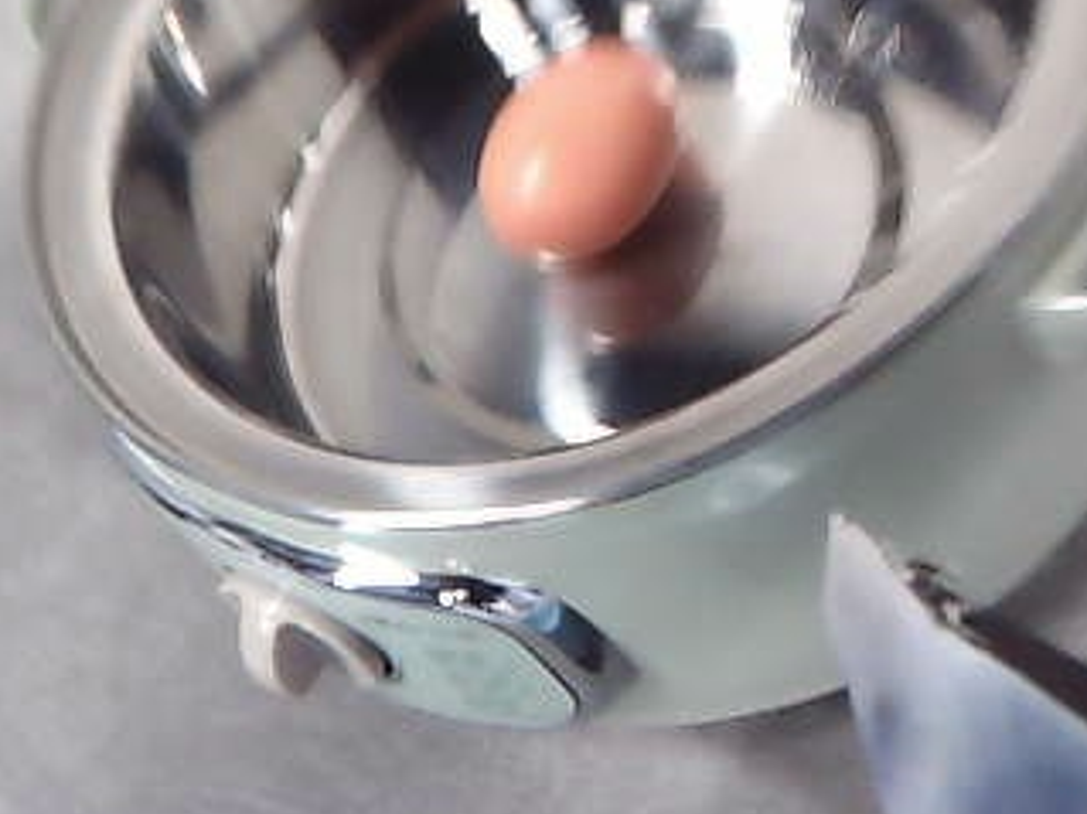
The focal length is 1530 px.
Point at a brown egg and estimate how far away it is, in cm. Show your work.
Pixel: (584, 141)
Edge pixels: (577, 49), (577, 257)
Span in pixels = 257 − 49 = 208 px
Actual span ≈ 4.9 cm
Depth = focal length × actual span ÷ span in pixels = 1530 × 4.9 ÷ 208 = 36.0 cm
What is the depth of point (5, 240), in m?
0.55
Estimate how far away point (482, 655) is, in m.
0.29
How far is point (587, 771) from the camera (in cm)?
36.7
